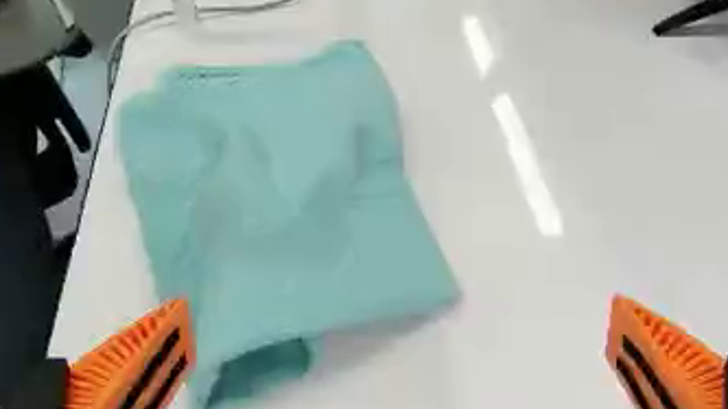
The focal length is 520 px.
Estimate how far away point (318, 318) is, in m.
0.249
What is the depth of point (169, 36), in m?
0.429
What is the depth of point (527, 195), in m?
0.326
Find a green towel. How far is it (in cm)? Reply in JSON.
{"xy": [272, 193], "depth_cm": 30.9}
